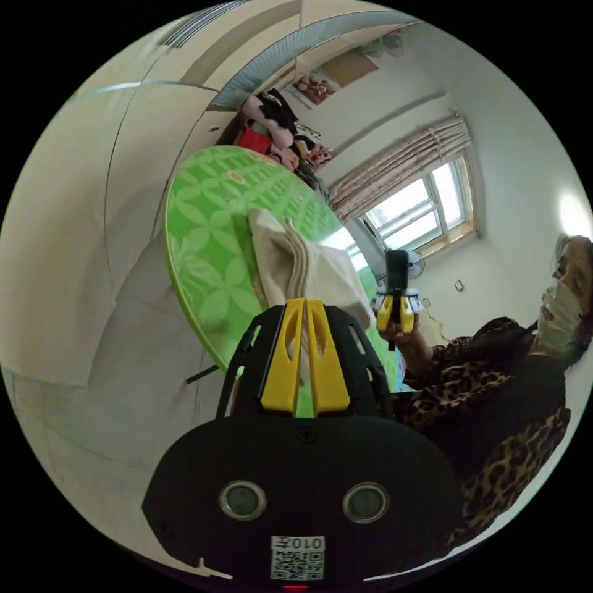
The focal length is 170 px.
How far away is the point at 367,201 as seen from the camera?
1.886 m

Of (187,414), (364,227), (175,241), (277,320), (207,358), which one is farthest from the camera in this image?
(364,227)

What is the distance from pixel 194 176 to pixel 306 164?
1857mm

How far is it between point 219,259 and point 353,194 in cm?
213.2

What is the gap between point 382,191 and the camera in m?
1.737

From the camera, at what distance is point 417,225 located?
2.597 metres

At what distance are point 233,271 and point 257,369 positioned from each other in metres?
0.195

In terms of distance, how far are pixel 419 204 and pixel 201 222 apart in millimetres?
3401

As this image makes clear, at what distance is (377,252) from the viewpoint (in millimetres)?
2829

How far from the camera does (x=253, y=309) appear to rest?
0.238 metres

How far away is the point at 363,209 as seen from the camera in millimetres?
2015

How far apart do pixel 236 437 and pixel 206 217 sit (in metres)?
0.291

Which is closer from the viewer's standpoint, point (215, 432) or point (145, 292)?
point (215, 432)

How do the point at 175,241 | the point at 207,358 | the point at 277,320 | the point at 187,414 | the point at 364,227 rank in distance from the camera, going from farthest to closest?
the point at 364,227
the point at 207,358
the point at 187,414
the point at 175,241
the point at 277,320

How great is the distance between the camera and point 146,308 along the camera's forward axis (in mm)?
742

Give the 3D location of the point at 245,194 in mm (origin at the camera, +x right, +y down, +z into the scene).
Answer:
(-121, -249, 343)

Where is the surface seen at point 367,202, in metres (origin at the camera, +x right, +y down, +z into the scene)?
(0.894, -1.287, 1.905)

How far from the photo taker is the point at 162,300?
838 mm

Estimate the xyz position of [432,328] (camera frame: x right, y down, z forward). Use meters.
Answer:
(2.440, 0.473, 2.566)

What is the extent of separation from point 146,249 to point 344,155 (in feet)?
7.021

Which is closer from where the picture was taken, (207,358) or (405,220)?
(207,358)

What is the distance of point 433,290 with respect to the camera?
275.4 centimetres

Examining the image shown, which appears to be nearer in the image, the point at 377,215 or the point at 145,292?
the point at 145,292
